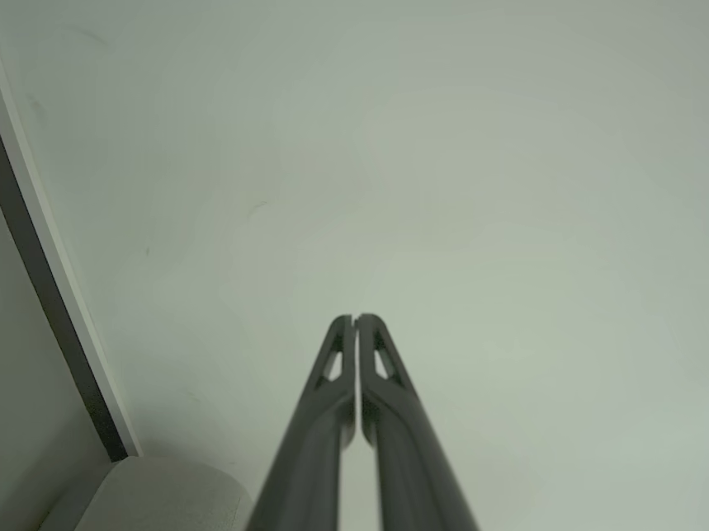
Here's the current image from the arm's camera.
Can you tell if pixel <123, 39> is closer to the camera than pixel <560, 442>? yes
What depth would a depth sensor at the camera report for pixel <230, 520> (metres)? 0.599 m
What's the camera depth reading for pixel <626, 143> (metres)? 0.535 m
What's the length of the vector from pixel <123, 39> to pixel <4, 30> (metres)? 0.147 m
